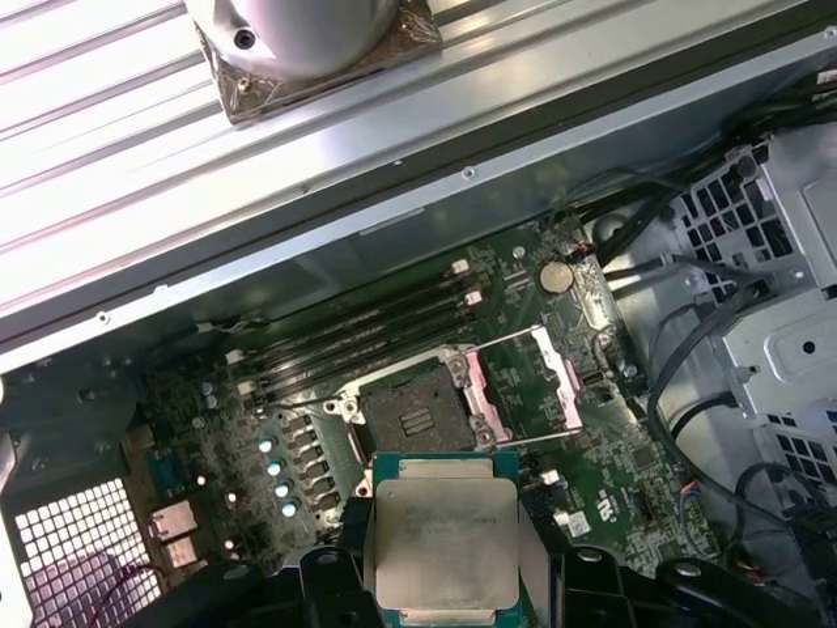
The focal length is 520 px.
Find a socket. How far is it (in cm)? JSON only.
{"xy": [412, 416], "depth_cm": 32.0}
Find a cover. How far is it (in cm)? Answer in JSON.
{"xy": [531, 382], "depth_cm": 32.3}
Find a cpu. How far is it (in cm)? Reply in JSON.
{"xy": [445, 537], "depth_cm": 15.3}
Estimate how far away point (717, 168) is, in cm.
28.3
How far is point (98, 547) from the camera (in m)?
0.252
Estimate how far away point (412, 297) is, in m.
0.326
